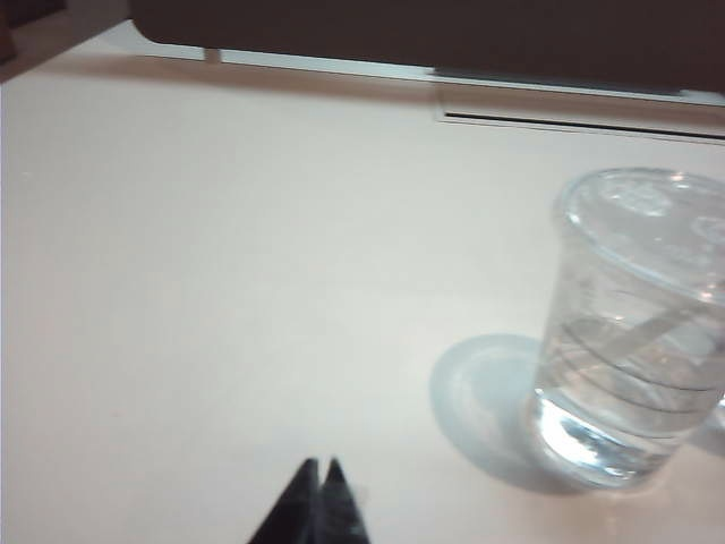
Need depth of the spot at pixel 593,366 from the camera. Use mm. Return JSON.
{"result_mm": 198}
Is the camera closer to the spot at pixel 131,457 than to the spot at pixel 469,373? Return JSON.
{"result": true}
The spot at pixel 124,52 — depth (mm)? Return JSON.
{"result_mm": 725}
